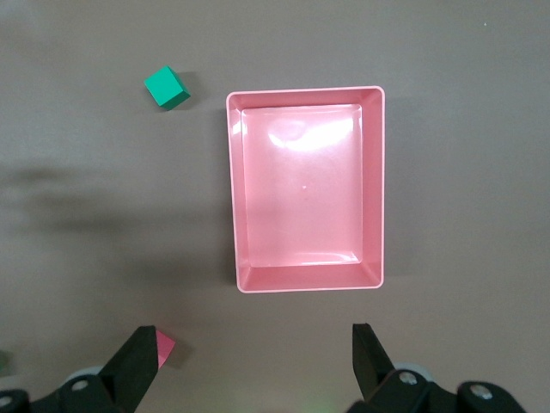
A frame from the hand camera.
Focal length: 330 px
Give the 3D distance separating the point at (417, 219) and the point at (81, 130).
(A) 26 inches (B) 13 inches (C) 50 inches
(A) 26 inches
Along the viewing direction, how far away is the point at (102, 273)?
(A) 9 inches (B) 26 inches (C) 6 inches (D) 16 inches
(B) 26 inches
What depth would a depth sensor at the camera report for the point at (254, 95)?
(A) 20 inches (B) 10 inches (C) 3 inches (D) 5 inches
(A) 20 inches
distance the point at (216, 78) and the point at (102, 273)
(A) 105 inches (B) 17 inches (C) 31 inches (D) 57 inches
(B) 17 inches
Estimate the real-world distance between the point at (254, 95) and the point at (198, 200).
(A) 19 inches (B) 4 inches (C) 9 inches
(C) 9 inches
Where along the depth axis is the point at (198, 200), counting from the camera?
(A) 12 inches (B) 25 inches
(B) 25 inches
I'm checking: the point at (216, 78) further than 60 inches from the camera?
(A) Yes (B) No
(B) No
